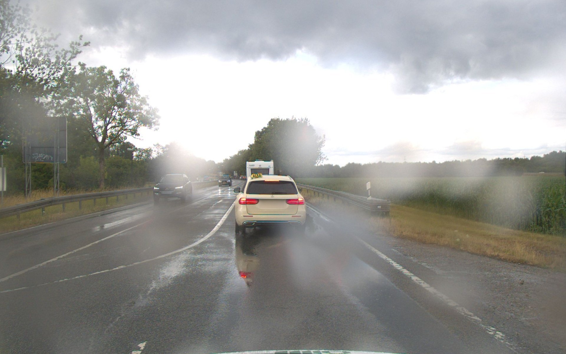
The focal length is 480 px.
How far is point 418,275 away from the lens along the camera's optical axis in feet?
24.0

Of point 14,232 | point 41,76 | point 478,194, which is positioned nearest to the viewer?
point 14,232

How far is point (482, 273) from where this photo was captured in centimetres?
758

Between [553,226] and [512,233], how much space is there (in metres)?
1.70

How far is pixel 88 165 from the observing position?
65098mm

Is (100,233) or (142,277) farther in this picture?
(100,233)

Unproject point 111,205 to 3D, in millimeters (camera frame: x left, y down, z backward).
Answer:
(9115, 1452, -25501)

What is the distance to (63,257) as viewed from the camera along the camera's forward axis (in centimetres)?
922

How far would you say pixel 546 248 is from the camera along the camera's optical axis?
12217mm

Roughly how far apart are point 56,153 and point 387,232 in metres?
23.9

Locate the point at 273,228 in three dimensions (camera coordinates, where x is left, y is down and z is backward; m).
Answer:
(0.24, 1.20, -11.73)

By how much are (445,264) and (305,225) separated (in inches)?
170

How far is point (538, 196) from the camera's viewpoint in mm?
18216

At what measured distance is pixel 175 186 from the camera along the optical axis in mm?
29903

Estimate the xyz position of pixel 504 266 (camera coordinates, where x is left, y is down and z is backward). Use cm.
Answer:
(-398, 153, -852)

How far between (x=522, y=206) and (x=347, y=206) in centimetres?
704

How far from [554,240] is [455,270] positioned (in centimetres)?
860

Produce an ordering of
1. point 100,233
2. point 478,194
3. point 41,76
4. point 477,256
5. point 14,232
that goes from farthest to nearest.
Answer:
point 41,76 > point 478,194 > point 14,232 > point 100,233 > point 477,256

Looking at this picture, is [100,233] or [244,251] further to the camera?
[100,233]

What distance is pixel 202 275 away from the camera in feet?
24.2

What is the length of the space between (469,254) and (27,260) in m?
8.58

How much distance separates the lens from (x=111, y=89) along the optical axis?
1691 inches

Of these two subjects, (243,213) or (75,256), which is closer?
(75,256)
